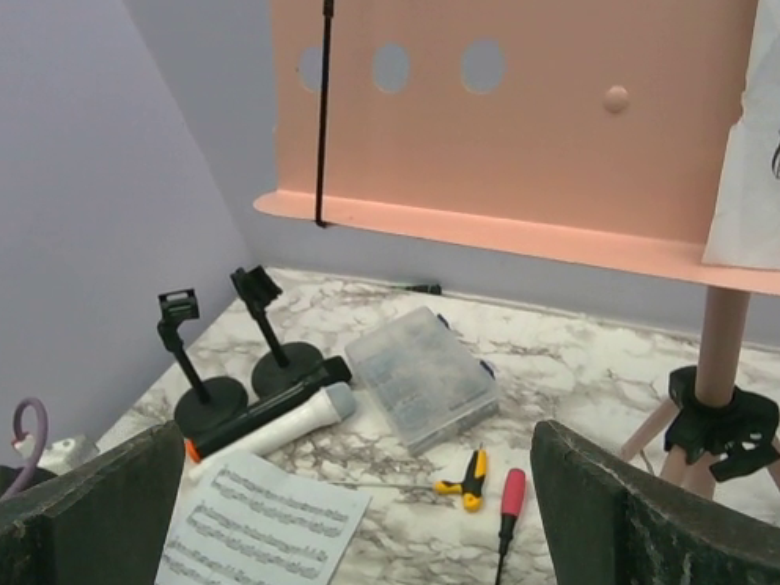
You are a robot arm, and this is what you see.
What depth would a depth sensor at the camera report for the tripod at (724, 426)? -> 33.8 centimeters
